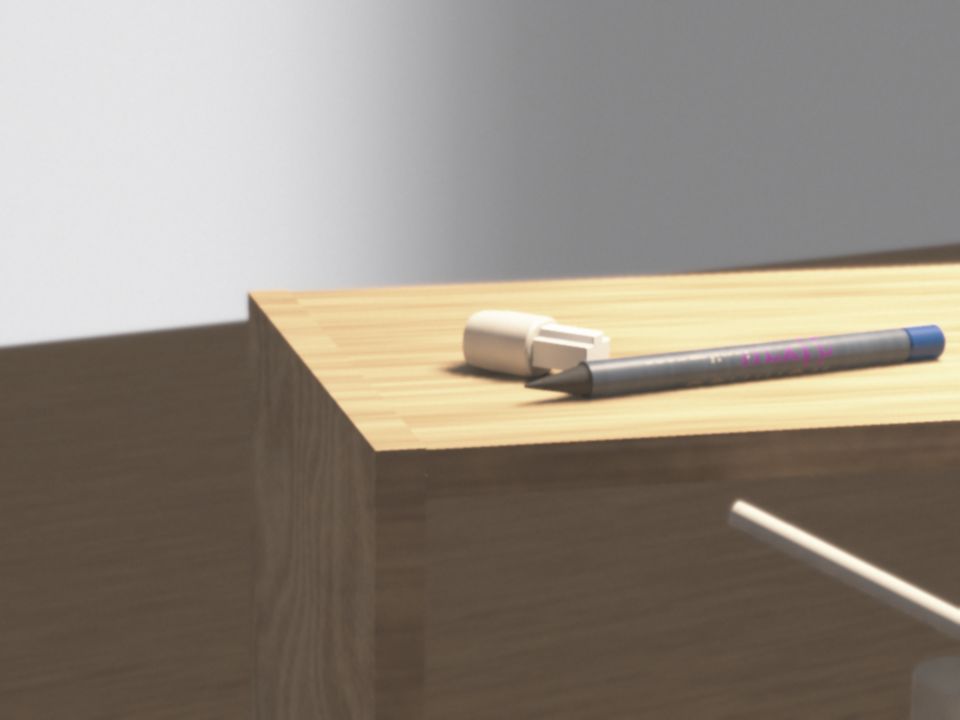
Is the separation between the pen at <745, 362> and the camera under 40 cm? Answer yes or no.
no
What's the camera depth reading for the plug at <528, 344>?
The plug at <528, 344> sits about 60.1 cm away.
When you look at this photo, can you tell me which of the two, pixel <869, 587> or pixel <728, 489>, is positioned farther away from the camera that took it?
Pixel <728, 489> lies farther out.
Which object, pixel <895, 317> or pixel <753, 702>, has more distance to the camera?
Pixel <753, 702> is further away.
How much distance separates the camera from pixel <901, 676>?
Roughly 346.4 cm.
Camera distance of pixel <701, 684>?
It's 342.3 cm away.
